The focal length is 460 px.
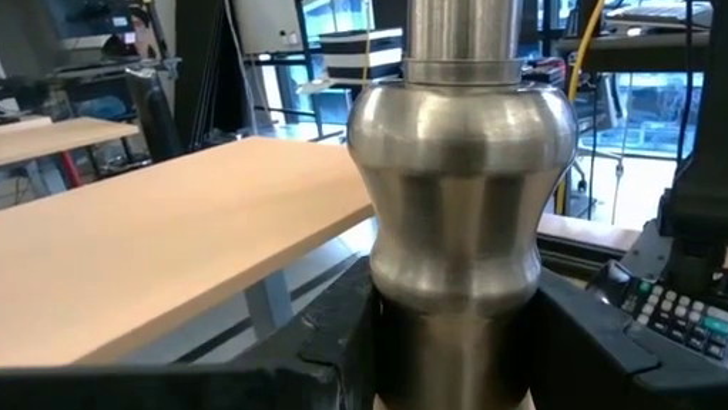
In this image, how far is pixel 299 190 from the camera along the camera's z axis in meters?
0.913

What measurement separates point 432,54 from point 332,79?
2.673 meters

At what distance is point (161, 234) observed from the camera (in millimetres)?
801

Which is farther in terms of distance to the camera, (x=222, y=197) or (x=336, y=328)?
(x=222, y=197)

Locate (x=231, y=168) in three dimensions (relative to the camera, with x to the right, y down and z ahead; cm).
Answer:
(-31.6, -8.8, 113.0)

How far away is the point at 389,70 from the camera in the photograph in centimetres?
252.1

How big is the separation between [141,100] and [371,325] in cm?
251.5

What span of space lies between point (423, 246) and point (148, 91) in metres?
2.492

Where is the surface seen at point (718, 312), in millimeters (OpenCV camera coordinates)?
(400, 122, 489)

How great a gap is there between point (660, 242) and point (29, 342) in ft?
2.459

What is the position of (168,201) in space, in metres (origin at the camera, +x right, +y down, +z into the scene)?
(-0.395, -0.008, 0.965)

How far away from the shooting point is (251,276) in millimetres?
642

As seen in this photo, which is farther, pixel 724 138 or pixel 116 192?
pixel 116 192

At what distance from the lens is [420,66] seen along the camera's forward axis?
0.080 m

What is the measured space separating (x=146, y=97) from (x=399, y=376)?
2.496 meters

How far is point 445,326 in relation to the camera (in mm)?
82

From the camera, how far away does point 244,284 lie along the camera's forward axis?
63.5 centimetres

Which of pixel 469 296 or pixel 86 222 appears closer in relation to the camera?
pixel 469 296

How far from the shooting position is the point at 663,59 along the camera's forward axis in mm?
804

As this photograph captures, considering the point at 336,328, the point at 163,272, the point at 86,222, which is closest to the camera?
the point at 336,328

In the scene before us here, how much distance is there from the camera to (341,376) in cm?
6.6

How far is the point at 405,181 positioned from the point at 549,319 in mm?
35

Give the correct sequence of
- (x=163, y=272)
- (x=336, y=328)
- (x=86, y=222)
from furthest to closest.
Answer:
(x=86, y=222)
(x=163, y=272)
(x=336, y=328)
